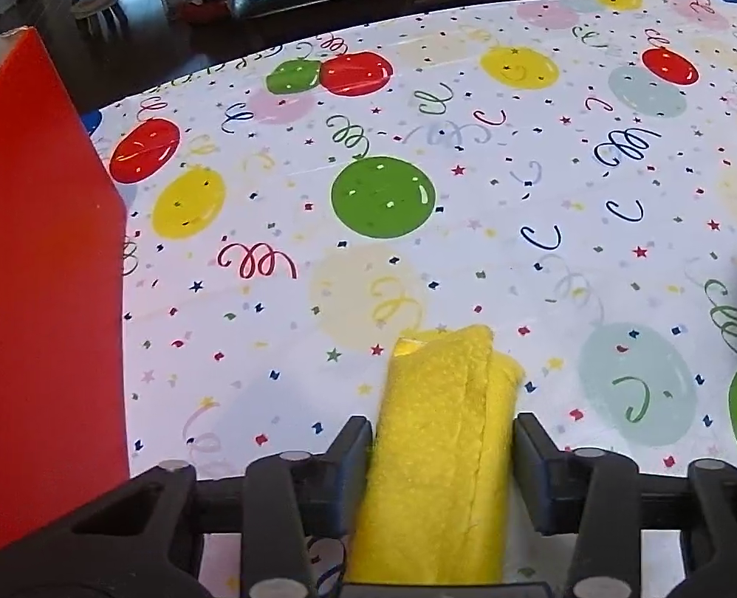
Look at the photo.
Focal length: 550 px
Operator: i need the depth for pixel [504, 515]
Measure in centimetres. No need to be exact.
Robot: Approx. 13 centimetres.
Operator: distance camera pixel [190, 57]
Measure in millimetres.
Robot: Approx. 1894 millimetres.
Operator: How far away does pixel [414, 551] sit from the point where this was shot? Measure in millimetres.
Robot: Approx. 118 millimetres.
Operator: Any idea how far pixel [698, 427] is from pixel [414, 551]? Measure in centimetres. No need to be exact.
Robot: Approx. 10 centimetres.
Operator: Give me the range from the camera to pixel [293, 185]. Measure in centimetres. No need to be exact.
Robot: Approx. 24 centimetres.
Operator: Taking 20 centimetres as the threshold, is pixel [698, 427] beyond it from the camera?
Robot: Nope.
